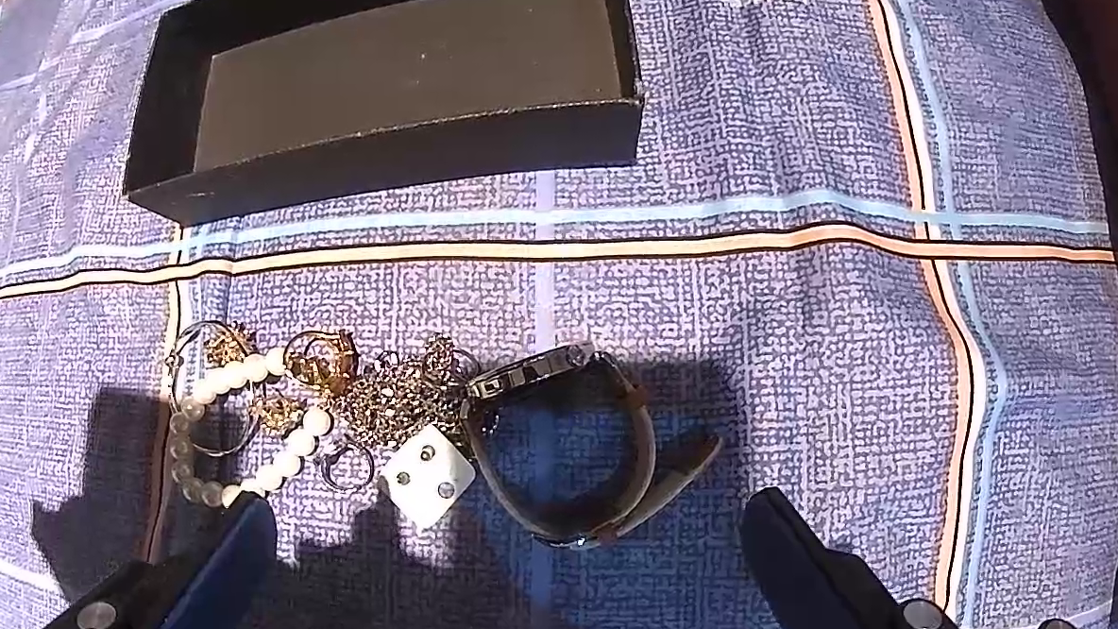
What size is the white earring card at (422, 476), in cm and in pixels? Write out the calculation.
Real span: about 2.7 cm
Endpoints: (397, 449), (451, 507)
Apparent span = sqrt((451 - 397)^2 + (507 - 449)^2) = 79 px
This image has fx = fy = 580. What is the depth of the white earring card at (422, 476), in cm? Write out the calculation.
Distance from the camera = focal length * real span / apparent span = 580 * 2.7 / 79 = 19.8 cm
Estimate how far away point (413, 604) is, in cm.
18.2
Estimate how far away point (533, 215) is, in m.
0.21
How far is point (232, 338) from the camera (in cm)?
21.0
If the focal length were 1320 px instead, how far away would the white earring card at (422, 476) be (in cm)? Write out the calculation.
Distance from the camera = focal length * real span / apparent span = 1320 * 2.7 / 79 = 45.1 cm
